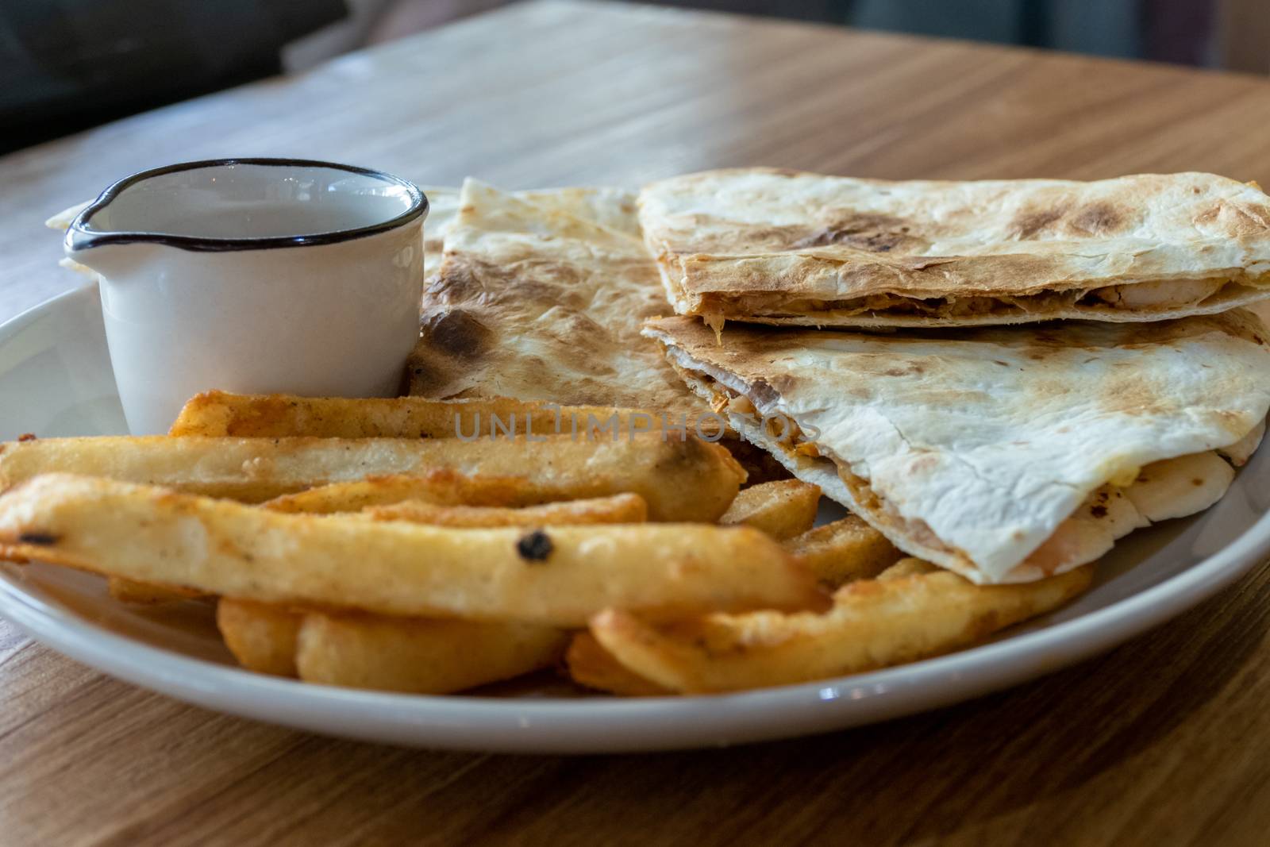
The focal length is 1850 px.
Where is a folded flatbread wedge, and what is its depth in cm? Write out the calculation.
Pixel: (546, 304)
Opposite edges: (440, 268), (706, 410)
Apparent size = sqrt((706 - 440)^2 + (410 - 268)^2) = 302 px
Real size ≈ 6.4 cm
Distance from the camera = focal length * real size / apparent size = 1850 * 6.4 / 302 = 39.2 cm
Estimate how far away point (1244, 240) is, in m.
0.363
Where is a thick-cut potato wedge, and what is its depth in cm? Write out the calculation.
Pixel: (394, 418)
Opposite edges: (177, 418), (710, 433)
Apparent size = sqrt((710 - 177)^2 + (433 - 418)^2) = 533 px
Real size ≈ 9.4 cm
Distance from the camera = focal length * real size / apparent size = 1850 * 9.4 / 533 = 32.6 cm
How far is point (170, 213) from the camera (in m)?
0.370
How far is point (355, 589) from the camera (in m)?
0.272
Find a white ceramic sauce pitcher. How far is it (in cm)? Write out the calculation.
Pixel: (253, 281)
Opposite edges: (101, 288), (421, 271)
Apparent size = sqrt((421 - 101)^2 + (288 - 271)^2) = 320 px
Real size ≈ 6.1 cm
Distance from the camera = focal length * real size / apparent size = 1850 * 6.1 / 320 = 35.3 cm
